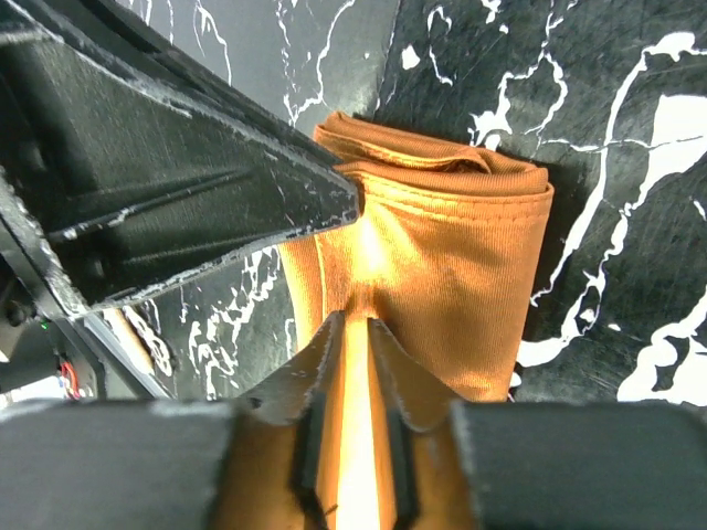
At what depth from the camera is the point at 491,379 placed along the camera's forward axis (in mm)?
132

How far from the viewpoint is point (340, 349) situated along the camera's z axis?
12.3 cm

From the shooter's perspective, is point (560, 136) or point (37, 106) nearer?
point (37, 106)

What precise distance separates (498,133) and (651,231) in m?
0.049

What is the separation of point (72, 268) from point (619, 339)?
14.4 centimetres

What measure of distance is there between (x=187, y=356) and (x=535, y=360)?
9.22 inches

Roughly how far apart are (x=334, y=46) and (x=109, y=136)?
3.69 inches

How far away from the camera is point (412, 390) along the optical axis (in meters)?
0.083

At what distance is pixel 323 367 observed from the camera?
0.098 meters

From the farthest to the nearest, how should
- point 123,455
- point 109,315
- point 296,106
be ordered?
1. point 109,315
2. point 296,106
3. point 123,455

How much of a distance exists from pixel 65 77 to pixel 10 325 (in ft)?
0.183

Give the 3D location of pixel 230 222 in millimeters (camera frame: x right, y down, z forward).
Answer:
(-35, -13, 117)

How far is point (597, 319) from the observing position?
0.401 ft

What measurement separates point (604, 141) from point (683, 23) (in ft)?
0.092

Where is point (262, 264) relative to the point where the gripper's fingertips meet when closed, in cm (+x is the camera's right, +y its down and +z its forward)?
(-4.6, -2.2, 6.6)

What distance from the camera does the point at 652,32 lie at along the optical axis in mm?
100

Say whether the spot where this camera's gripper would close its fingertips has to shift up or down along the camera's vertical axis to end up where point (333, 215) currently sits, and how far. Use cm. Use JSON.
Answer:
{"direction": "up", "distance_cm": 3.5}

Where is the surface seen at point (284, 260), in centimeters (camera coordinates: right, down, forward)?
(-2.7, -0.4, 15.9)

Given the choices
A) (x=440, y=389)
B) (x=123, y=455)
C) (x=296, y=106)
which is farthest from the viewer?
(x=296, y=106)

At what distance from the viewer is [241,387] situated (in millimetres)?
256

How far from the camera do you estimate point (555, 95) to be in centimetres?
11.6

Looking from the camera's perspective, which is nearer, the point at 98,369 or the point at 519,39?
the point at 519,39

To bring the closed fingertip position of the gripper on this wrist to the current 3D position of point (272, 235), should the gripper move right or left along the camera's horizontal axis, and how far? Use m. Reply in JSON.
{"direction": "left", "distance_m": 0.022}

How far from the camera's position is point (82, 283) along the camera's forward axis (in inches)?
4.17

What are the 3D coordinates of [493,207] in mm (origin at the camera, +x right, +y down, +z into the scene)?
(36, -17, 114)

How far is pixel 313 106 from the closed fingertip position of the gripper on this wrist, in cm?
8.8

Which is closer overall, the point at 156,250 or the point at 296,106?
the point at 156,250
